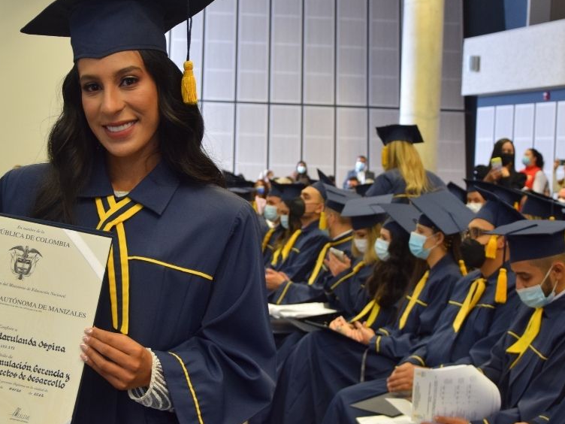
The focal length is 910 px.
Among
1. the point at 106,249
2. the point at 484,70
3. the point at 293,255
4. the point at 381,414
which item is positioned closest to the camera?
the point at 106,249

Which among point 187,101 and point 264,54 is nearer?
point 187,101

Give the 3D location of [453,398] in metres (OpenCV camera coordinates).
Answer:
(0.67, 0.73, 3.56)

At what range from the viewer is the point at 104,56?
69.3 inches

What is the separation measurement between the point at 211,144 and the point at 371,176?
12977mm

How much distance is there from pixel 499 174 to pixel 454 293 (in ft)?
16.6

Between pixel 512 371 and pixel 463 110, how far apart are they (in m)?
19.5

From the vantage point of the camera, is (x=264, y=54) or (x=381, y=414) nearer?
(x=381, y=414)

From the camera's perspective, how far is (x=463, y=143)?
74.2 feet

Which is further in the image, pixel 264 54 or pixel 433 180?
pixel 264 54

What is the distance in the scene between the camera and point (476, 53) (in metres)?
20.4

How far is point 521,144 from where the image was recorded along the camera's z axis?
1915cm

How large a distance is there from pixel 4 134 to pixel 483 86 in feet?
34.7

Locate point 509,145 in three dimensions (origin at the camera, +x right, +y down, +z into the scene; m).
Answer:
(2.39, -0.70, 9.47)

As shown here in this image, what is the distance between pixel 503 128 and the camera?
1982cm

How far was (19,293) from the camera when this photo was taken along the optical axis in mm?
1576

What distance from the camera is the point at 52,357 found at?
5.10 feet

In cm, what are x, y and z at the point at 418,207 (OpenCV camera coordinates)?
(72, -2, 481)

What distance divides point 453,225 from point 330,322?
38.3 inches

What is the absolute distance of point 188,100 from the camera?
72.7 inches

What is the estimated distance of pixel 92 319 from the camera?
1563mm

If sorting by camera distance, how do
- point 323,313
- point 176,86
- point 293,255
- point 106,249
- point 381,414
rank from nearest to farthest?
point 106,249, point 176,86, point 381,414, point 323,313, point 293,255

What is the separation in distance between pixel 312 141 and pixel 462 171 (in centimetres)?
389
